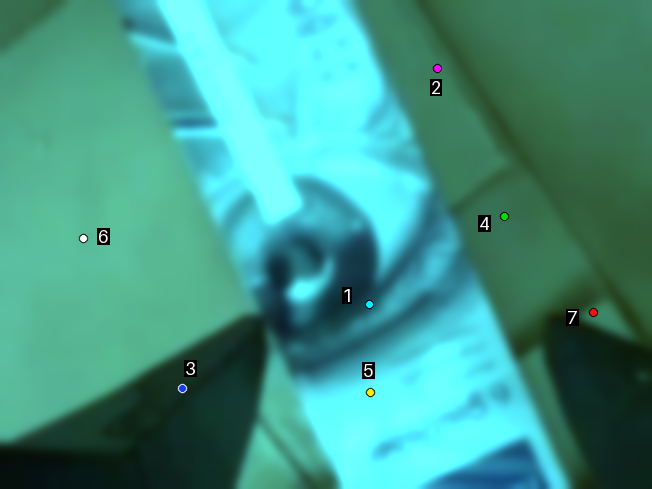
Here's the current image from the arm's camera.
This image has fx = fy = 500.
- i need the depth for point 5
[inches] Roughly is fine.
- 5 in
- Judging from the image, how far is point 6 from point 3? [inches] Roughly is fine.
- 4 in
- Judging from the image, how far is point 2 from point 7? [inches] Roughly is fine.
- 3 in
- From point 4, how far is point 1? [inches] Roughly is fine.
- 2 in
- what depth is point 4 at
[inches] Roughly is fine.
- 6 in
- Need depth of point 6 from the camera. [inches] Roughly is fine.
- 6 in
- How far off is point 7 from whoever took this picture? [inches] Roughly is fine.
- 6 in
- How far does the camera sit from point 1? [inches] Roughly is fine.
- 5 in
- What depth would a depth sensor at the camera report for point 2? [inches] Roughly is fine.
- 6 in
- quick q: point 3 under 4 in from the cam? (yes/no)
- yes
